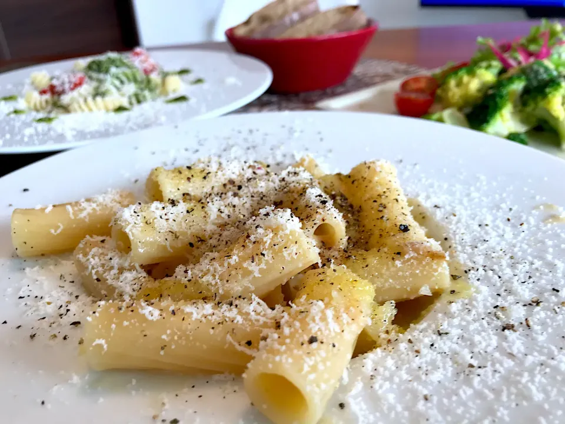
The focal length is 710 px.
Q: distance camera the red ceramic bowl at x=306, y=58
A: 64.0 centimeters
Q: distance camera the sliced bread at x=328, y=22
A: 67.6 centimeters
